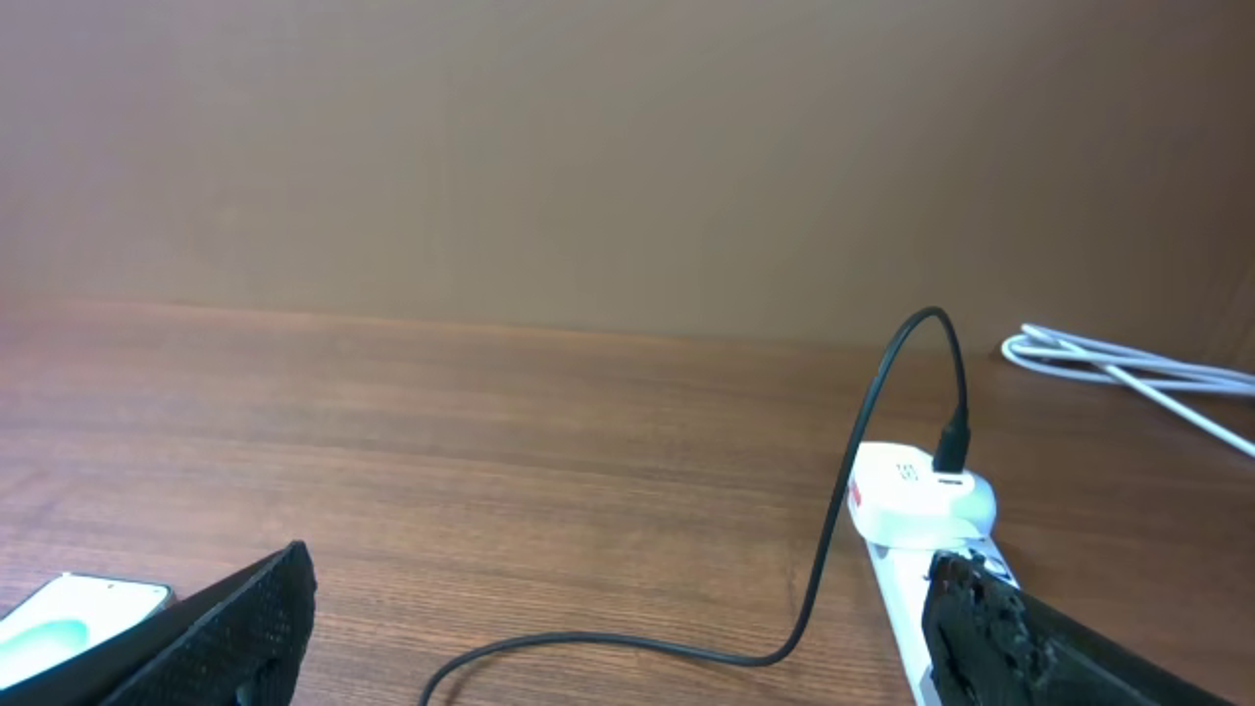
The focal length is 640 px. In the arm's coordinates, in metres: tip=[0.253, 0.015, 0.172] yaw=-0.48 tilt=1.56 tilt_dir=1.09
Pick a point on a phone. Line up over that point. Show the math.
Phone: at (85, 606)
Spot straight below the gripper: below the image
Gap right in the image ≈ -0.257 m
Gap up in the image ≈ 0.153 m
Image right, in the arm's axes = (cos(yaw), sin(yaw)) = (cos(-0.48), sin(-0.48)) = (0.887, -0.462)
Image up, in the arm's axes = (-sin(yaw), cos(yaw)) = (0.462, 0.887)
Move = gap right × image right + gap up × image up = -0.257 × (0.887, -0.462) + 0.153 × (0.462, 0.887) = (-0.157, 0.254) m
Goal = tip + move = (0.253, 0.015) + (-0.157, 0.254) = (0.096, 0.269) m
Distance to move = √((-0.157)² + 0.254²) = 0.299 m
Lined up to begin with (within 0.02 m)? 0.299 ≥ 0.02, so no
